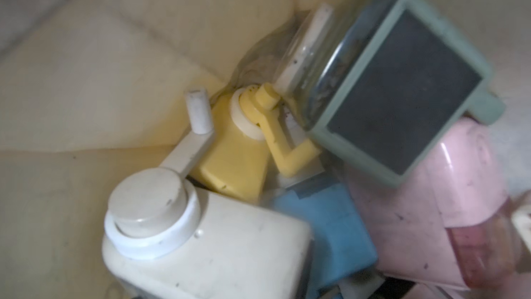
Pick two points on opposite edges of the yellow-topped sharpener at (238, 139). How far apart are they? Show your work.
Physical size ≈ 4.8 cm
Edge pixels: (214, 106), (265, 176)
Size in pixels = √((265 − 214)² + (176 − 106)²) = 87 px
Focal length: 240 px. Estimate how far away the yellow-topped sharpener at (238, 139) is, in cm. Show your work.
Depth = focal length × physical size ÷ size in pixels = 240 × 4.8 ÷ 87 = 13.2 cm
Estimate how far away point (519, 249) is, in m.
0.12
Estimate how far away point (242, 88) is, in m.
0.15
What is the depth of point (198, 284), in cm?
7.9
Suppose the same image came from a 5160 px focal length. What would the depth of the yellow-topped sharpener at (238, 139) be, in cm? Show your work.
Depth = focal length × physical size ÷ size in pixels = 5160 × 4.8 ÷ 87 = 284.7 cm
